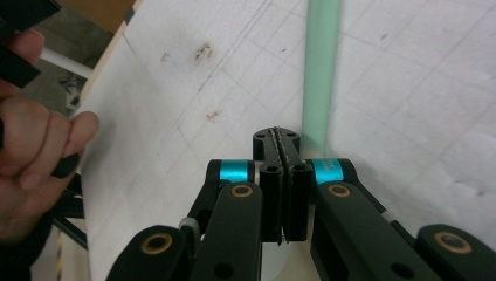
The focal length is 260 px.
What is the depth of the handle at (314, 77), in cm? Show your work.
Real size ≈ 1.2 cm
Endpoints: (304, 77), (332, 79)
Size in the image = √((332 - 304)² + (79 - 77)²) = 28 px
Depth = focal length × real size / size in the image = 260 × 1.2 / 28 = 11.1 cm
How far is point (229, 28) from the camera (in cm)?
16.6
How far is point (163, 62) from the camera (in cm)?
21.1
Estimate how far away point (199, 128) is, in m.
0.15
